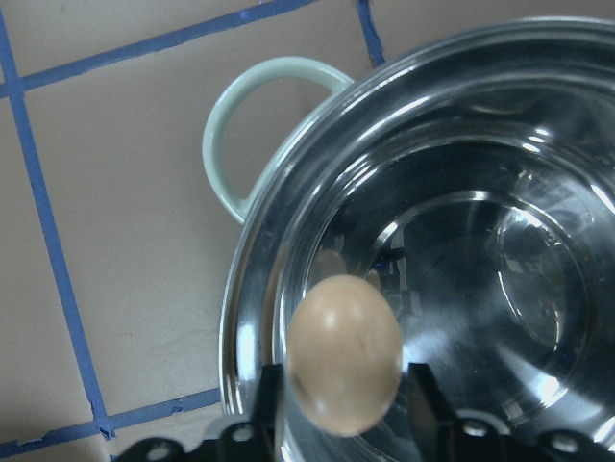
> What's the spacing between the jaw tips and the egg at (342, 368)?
20mm
